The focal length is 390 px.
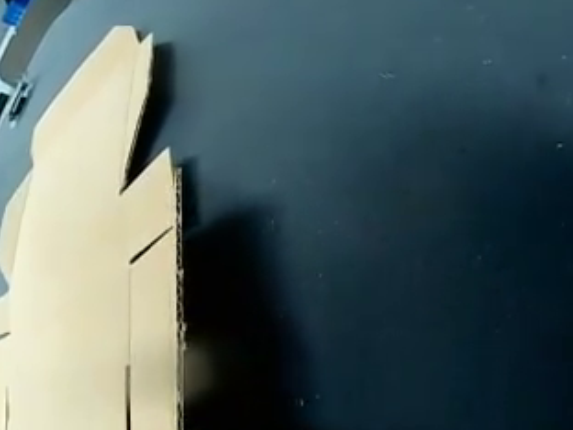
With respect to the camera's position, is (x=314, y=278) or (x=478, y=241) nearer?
(x=478, y=241)

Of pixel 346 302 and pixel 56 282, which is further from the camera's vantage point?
pixel 56 282

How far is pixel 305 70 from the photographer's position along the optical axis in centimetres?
14.2

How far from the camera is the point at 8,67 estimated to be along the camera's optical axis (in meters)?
1.303

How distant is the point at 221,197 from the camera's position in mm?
146

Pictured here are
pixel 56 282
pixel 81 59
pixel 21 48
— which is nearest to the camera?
pixel 56 282

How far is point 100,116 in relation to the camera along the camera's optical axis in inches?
9.62

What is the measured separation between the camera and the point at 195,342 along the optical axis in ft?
0.422

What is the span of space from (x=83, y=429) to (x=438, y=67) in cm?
20.8

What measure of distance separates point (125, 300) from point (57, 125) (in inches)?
9.36

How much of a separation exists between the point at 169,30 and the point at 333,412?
0.238 metres

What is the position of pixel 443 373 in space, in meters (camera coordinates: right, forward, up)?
(0.039, 0.082, -0.034)

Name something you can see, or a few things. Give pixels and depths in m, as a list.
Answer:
- cardboard (72, 269): 0.200 m

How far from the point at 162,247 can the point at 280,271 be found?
5.6 centimetres

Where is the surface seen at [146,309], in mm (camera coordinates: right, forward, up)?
(-55, 142, -37)

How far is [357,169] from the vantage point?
0.116 meters

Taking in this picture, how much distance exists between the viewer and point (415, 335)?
89 millimetres

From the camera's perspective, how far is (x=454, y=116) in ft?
0.336
